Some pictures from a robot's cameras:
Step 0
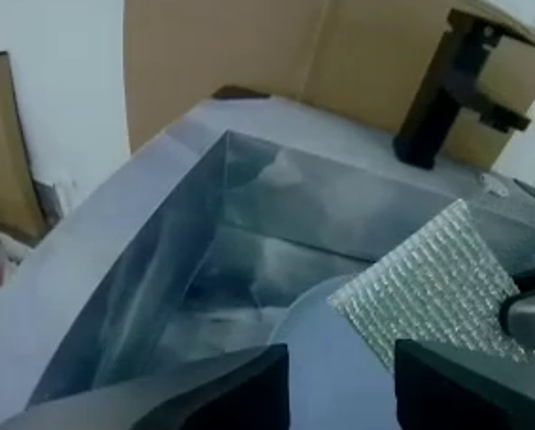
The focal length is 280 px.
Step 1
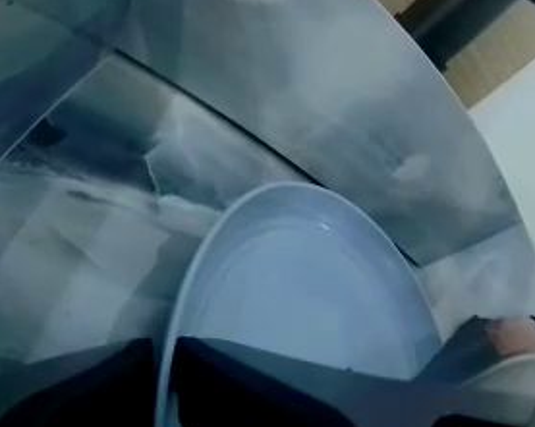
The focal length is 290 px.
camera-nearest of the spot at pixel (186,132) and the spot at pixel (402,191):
the spot at pixel (186,132)
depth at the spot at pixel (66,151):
4 inches
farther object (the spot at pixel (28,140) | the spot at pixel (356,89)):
the spot at pixel (356,89)
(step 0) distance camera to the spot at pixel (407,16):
11 inches
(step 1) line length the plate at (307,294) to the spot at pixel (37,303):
6 inches
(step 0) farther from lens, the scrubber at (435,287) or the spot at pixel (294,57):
the spot at pixel (294,57)
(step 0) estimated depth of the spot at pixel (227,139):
11 inches
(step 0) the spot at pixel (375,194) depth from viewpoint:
11 inches
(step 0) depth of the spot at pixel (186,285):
11 inches
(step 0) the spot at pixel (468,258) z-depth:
4 inches
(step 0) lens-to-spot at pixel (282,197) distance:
12 inches
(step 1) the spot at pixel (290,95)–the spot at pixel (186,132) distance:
3 inches
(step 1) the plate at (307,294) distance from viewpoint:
7 inches
